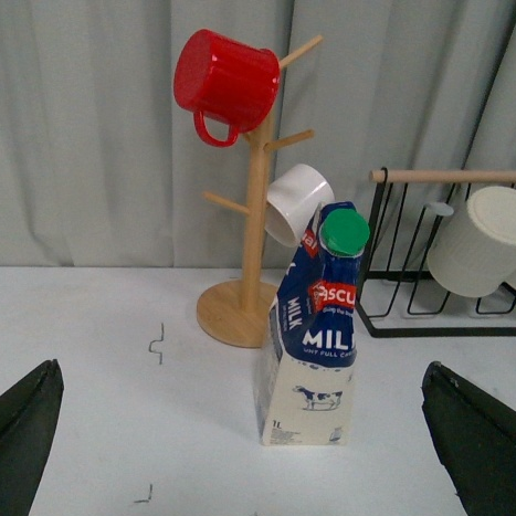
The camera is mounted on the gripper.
<question>Of the cup at pixel column 228, row 80 and the small white mug at pixel column 499, row 225, which one is farther from the camera?</question>
<answer>The small white mug is the farther one.</answer>
<question>The cup at pixel column 228, row 80 width?</question>
<answer>The cup at pixel column 228, row 80: about 87mm.</answer>
